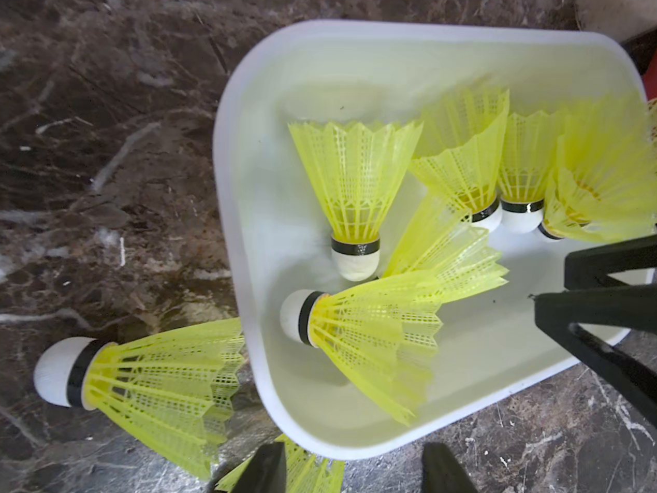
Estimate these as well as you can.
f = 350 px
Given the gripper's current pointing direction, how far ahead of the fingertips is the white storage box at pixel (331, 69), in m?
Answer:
0.102 m
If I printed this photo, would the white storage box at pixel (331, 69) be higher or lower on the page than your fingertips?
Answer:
higher
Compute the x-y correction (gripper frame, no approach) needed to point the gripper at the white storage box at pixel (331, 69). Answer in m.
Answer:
left 0.009 m / up 0.090 m
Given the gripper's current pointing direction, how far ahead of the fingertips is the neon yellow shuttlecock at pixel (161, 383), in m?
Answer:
0.037 m
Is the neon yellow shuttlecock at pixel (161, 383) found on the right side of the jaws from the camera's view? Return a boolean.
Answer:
false
